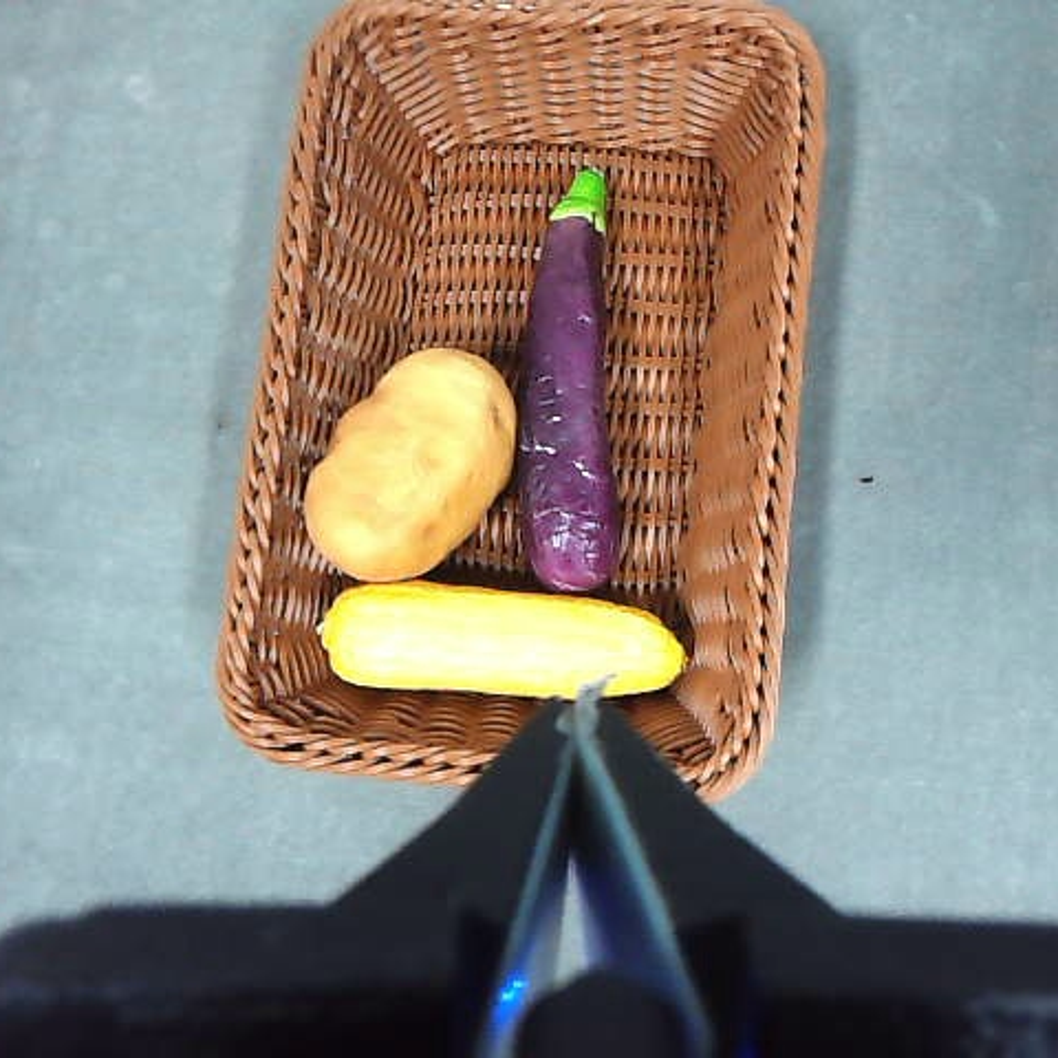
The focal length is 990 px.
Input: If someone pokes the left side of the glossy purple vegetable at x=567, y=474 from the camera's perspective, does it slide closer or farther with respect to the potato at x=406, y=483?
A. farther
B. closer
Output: A
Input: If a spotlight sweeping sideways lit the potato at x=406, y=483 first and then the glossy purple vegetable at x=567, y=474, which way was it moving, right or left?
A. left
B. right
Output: B
